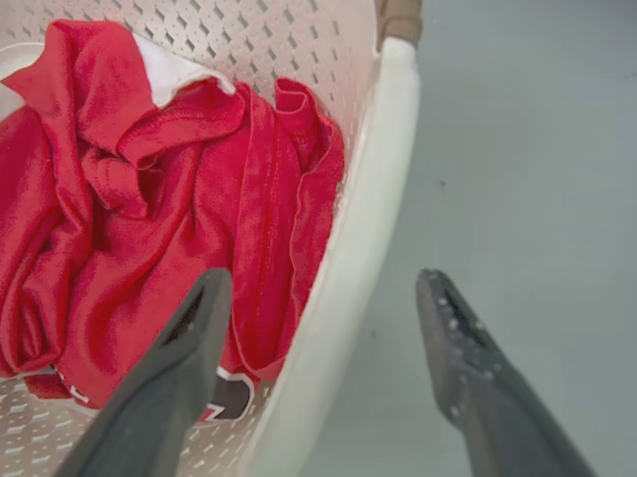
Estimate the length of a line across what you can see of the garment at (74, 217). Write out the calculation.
True size ≈ 19.1 cm
Edge pixels: (50, 395), (102, 22)
Size in the image = √((102 - 50)² + (395 - 22)²) = 377 px
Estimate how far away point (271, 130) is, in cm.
23.4
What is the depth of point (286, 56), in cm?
21.8
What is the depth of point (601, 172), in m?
0.279
